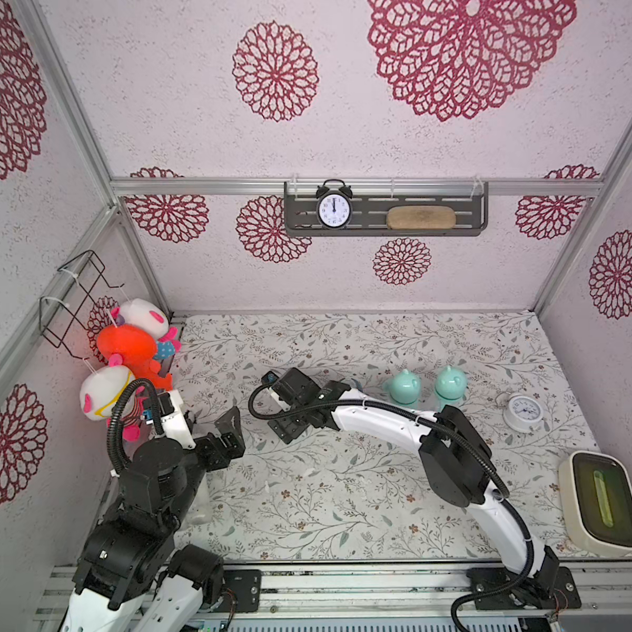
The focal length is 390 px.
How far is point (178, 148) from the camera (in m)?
0.893
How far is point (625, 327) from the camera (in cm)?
92.4
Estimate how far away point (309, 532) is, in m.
0.832
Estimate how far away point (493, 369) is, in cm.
110.8
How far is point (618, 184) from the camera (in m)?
0.925
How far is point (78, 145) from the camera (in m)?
0.848
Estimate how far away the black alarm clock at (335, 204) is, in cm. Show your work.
Edges: (335, 177), (335, 230)
Real size ≈ 12.9 cm
Size in pixels = 230 − 177 = 53 px
Distance from the camera = focal length × real size ÷ size in pixels = 390 × 12.9 ÷ 53 = 94.9 cm
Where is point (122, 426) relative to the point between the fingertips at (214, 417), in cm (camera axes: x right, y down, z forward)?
-8.4, -1.2, -14.1
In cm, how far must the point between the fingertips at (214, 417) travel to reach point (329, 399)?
20.2
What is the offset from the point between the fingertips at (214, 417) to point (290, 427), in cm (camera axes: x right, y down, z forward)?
11.3, 4.8, 16.2
